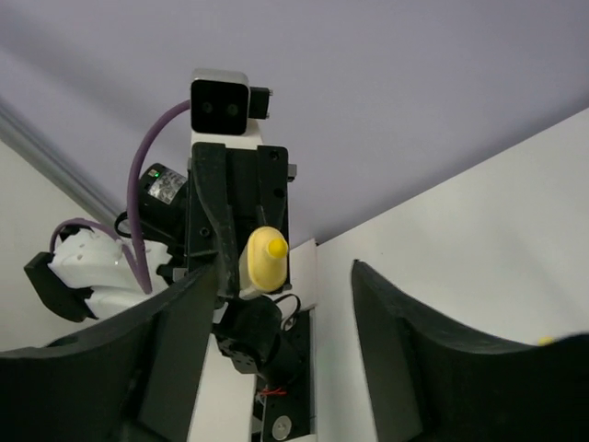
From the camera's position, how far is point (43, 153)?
2.060 feet

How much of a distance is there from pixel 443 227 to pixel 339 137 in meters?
0.227

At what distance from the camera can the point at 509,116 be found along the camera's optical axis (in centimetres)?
59.3

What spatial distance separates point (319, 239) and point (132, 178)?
49.4cm

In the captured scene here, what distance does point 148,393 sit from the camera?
0.262ft

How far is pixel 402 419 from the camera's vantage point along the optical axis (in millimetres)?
79

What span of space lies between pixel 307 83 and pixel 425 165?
0.255 meters

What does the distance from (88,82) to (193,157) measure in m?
0.462

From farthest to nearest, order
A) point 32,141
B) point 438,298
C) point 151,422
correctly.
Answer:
1. point 32,141
2. point 438,298
3. point 151,422

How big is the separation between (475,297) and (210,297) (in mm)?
404

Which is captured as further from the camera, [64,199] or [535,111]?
[64,199]

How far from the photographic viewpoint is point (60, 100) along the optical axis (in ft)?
1.950

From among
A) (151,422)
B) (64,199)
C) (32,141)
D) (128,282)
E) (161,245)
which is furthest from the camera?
(64,199)

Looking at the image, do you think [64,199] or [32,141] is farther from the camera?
[64,199]

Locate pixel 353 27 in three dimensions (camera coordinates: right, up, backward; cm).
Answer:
(8.4, 28.6, -52.6)

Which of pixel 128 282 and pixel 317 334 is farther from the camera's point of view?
pixel 317 334

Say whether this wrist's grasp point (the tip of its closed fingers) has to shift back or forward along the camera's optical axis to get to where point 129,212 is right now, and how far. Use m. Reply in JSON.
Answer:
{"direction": "forward", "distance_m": 0.160}

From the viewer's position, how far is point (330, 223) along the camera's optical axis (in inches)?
28.83

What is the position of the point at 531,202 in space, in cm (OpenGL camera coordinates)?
(32.6, 3.0, -49.9)

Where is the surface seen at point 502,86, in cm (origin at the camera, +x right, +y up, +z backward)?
(32.4, 21.6, -56.7)

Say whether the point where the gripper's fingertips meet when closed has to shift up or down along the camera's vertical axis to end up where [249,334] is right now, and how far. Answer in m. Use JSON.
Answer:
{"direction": "down", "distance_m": 0.117}

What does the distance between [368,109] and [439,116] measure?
0.119 meters

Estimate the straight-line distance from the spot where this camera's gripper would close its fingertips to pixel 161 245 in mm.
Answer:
285

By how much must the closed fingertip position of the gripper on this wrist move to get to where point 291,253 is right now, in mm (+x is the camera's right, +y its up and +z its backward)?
(-5, -44, -617)

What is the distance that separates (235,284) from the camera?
17.6 centimetres

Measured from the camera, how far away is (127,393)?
7.0 cm

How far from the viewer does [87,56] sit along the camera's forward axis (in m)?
0.555
